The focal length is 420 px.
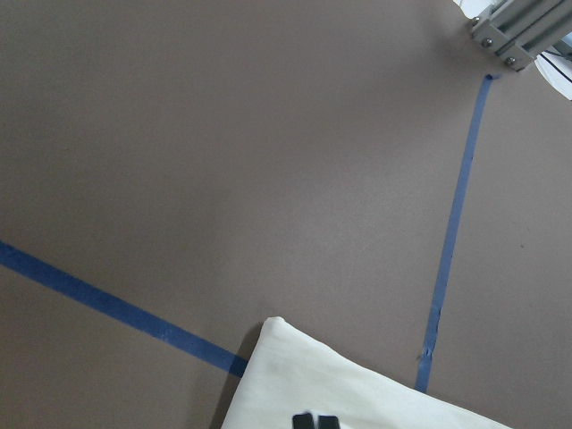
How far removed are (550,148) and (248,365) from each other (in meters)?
0.375

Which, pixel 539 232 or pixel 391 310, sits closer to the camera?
pixel 391 310

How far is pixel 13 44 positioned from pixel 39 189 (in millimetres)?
94

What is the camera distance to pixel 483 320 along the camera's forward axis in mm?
315

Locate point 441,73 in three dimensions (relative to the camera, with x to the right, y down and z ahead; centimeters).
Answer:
(14.5, -13.4, 38.8)

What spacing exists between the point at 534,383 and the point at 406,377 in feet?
0.396

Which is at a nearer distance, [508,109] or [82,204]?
[82,204]

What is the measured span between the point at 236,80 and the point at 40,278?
0.584ft

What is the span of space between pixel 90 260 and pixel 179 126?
100 millimetres

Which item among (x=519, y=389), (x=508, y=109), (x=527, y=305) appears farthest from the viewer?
(x=508, y=109)

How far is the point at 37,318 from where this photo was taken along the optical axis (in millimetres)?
204

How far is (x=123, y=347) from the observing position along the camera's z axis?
8.47 inches

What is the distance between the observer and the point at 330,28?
350mm

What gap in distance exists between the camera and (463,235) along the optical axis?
33.4 centimetres

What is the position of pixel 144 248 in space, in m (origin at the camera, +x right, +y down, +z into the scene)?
(-0.080, 0.018, 0.234)

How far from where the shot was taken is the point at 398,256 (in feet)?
0.992

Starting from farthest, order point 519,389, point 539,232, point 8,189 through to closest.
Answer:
point 539,232 > point 519,389 > point 8,189

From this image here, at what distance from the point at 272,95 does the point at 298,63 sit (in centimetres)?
4.2

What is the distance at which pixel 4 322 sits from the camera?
0.647 ft

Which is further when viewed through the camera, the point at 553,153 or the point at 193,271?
the point at 553,153

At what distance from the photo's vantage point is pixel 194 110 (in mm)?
275

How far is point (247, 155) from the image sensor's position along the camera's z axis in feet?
0.918

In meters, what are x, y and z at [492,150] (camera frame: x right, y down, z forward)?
(0.190, -0.061, 0.382)
